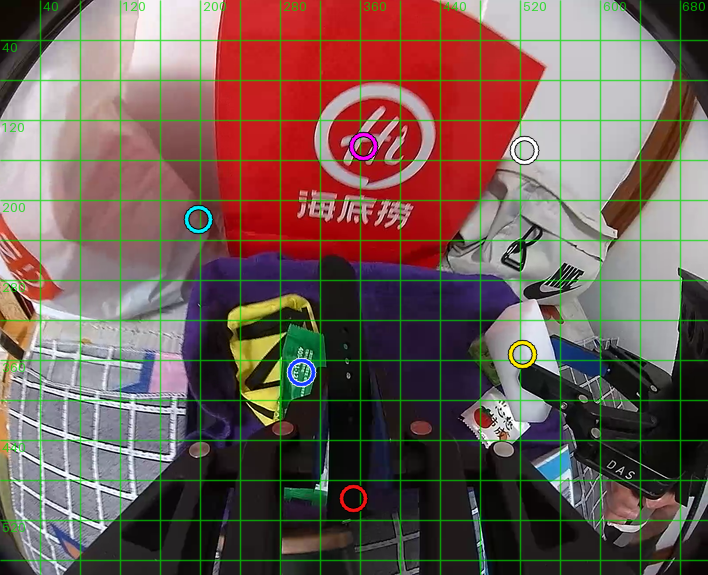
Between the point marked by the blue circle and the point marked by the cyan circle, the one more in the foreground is the point marked by the blue circle.
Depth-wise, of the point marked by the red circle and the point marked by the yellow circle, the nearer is the point marked by the red circle.
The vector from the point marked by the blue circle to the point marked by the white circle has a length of 16.3 inches.
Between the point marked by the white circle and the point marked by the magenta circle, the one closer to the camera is the point marked by the magenta circle.
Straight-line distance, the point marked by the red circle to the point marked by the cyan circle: 9.6 inches.
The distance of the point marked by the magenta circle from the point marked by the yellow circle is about 7.0 inches.
